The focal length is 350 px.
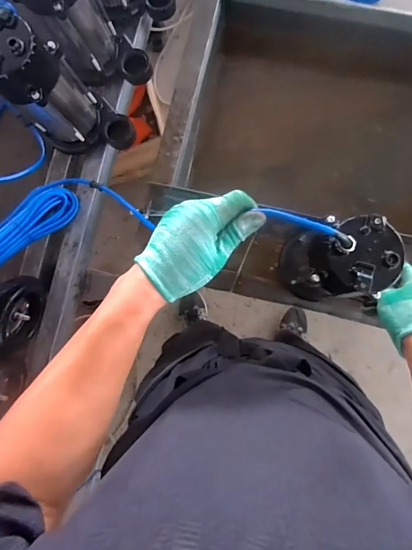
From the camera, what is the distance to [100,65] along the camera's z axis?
0.578 m

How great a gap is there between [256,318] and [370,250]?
3.305 feet

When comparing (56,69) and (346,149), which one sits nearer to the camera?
(56,69)

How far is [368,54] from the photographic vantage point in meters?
0.677

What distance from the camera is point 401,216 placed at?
2.452ft

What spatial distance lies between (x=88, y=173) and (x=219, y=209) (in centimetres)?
39.4

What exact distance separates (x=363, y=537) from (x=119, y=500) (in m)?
0.146

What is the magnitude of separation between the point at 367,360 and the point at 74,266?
115.3 centimetres

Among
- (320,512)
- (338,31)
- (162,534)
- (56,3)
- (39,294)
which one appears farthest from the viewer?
(338,31)

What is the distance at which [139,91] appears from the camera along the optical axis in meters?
1.242

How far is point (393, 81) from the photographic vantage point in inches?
26.80

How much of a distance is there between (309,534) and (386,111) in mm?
778

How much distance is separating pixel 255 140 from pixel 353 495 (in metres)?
0.723

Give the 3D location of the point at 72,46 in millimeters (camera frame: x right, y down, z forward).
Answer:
(-220, -380, 543)

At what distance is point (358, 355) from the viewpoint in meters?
1.322

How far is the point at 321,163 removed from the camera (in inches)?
30.89

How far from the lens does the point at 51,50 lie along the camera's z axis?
436 mm

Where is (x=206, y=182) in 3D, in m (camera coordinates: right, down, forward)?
(0.002, -0.220, 0.792)

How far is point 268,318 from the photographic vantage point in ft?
4.478

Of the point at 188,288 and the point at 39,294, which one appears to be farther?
the point at 39,294

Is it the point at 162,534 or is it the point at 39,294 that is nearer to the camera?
the point at 162,534

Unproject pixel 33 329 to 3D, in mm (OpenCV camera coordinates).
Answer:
(-300, 91, 622)

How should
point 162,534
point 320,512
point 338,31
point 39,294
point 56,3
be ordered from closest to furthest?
point 162,534 < point 320,512 < point 56,3 < point 39,294 < point 338,31
